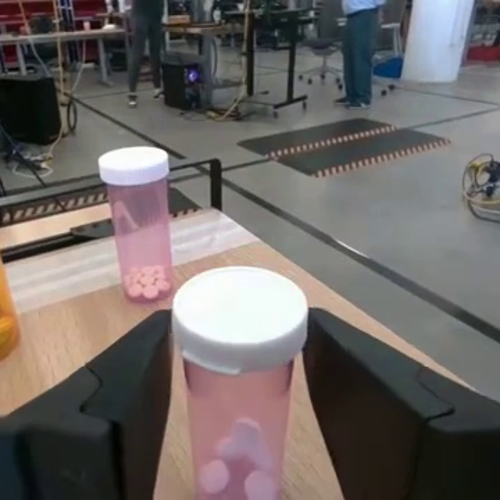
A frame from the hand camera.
The distance separating the pink bottle at <134, 167> from the fingertips is 3.3 inches.
The end effector reaches the white cap at <239, 304> with its fingertips after moving 0.1 inches left, 0.6 inches up and 0.6 inches back.
